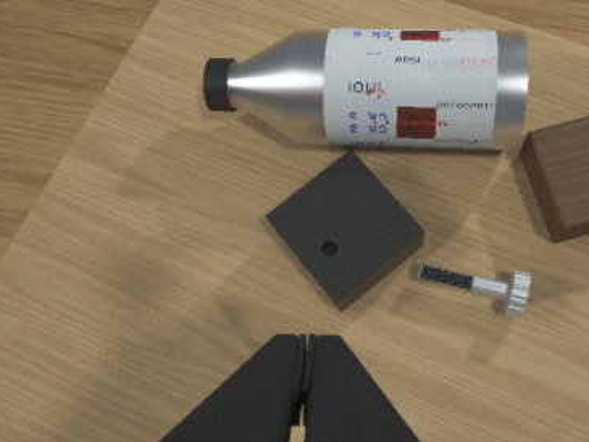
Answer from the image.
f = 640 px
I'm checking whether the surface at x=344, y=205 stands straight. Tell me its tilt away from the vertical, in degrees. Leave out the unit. 90
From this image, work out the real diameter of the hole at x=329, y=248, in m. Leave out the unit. 0.008
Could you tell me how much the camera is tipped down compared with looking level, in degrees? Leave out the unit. 70
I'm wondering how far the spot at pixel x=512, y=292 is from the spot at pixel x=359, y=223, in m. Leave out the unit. 0.086
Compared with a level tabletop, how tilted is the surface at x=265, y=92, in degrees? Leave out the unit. 47
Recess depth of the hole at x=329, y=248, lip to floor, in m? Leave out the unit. 0.008
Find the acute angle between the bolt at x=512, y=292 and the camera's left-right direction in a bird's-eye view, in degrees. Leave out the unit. 17
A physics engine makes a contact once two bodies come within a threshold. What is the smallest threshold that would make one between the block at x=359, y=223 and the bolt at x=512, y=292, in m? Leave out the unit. 0.009
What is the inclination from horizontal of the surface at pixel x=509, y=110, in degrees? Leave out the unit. 47
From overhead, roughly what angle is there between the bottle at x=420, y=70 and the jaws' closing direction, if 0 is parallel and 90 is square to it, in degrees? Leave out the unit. 4
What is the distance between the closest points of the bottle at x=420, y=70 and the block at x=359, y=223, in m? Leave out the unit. 0.004
